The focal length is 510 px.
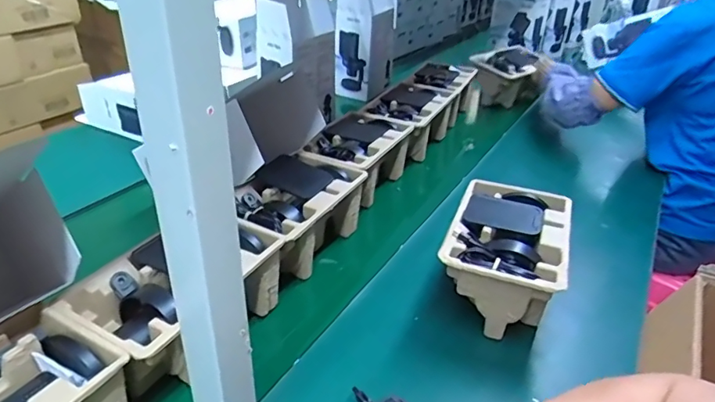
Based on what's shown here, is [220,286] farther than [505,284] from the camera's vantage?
No

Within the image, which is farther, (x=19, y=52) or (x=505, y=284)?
(x=19, y=52)

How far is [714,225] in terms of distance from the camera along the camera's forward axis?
102.2 cm

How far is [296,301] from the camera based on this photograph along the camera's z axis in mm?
743

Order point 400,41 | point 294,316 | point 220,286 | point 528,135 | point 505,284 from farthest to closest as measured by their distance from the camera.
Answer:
point 400,41
point 528,135
point 294,316
point 505,284
point 220,286

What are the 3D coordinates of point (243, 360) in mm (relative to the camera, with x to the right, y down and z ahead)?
(-94, 133, 420)

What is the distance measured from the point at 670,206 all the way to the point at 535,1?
0.892 metres

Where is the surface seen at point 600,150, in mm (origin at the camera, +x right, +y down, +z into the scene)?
(534, -111, 1115)

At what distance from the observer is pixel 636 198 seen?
41.33 inches

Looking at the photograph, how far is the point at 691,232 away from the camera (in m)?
1.039

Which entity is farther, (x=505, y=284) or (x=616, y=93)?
(x=616, y=93)

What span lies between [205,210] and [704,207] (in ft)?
3.461

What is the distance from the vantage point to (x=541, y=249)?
620 millimetres

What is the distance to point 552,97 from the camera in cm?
114.6

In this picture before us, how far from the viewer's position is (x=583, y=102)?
1077 mm

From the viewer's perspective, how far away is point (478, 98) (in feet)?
4.606

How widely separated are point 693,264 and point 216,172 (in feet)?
3.720

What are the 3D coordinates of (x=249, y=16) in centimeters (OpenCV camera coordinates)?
(-24.2, -41.1, 113.1)

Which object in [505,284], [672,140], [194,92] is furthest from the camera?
[672,140]

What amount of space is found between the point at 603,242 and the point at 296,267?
503 millimetres

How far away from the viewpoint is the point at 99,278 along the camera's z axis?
562mm

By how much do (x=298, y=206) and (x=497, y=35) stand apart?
4.037ft

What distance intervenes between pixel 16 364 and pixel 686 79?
113.0 centimetres
